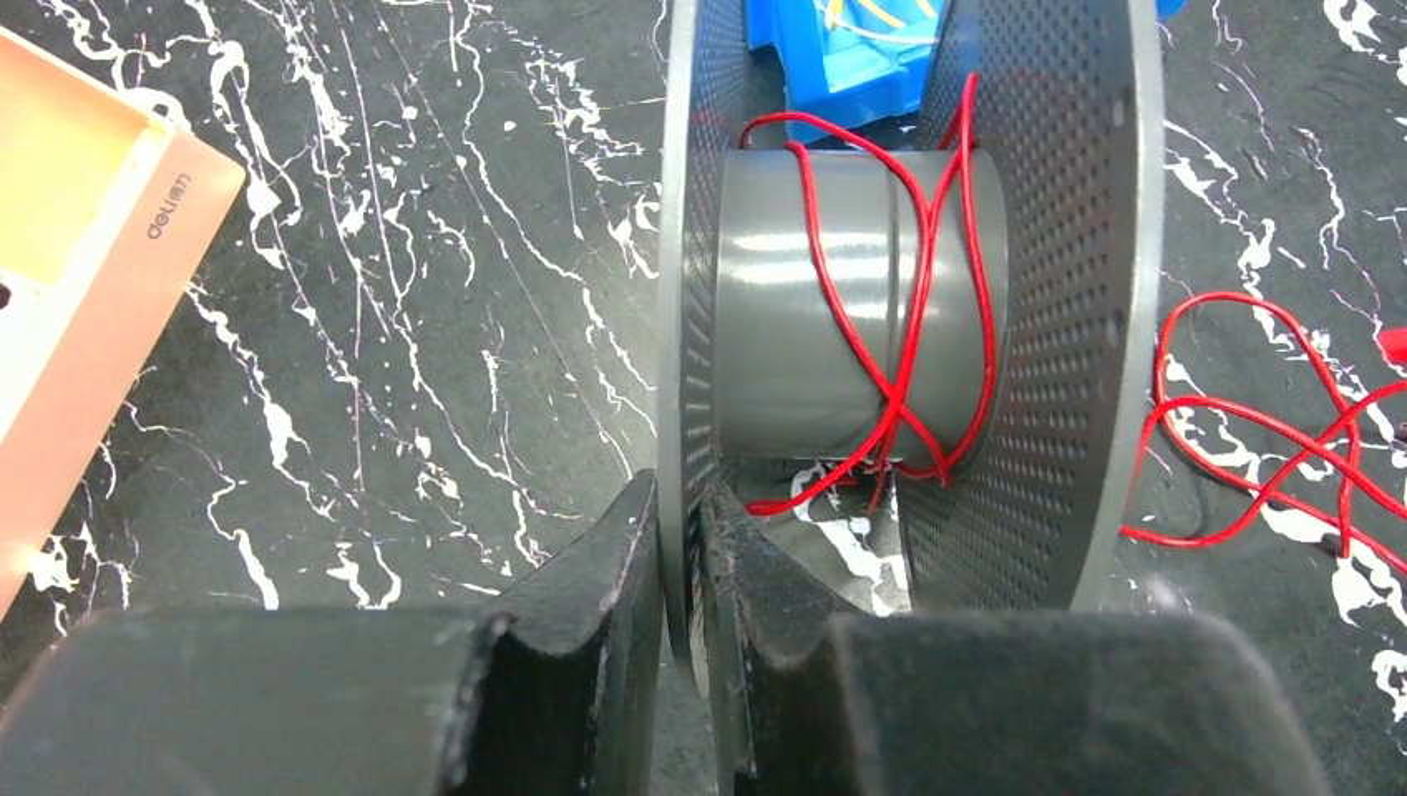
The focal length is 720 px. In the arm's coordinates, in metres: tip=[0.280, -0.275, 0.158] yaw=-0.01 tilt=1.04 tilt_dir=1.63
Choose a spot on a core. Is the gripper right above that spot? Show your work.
Core: at (797, 315)
Where the gripper would land: (679, 490)
Gap right in the picture ≈ 0.026 m
Gap up in the picture ≈ 0.038 m
Picture right, in the arm's axes = (cos(yaw), sin(yaw)) = (cos(-0.01), sin(-0.01)) = (1.000, -0.010)
Picture up, in the arm's axes = (-sin(yaw), cos(yaw)) = (0.010, 1.000)
Move = gap right × picture right + gap up × picture up = 0.026 × (1.000, -0.010) + 0.038 × (0.010, 1.000) = (0.026, 0.038) m
Goal = tip + move = (0.280, -0.275) + (0.026, 0.038) = (0.306, -0.237) m
Distance to move = √(0.026² + 0.038²) = 0.046 m
Lined up (within 0.02 m)? 0.046 ≥ 0.02, so no
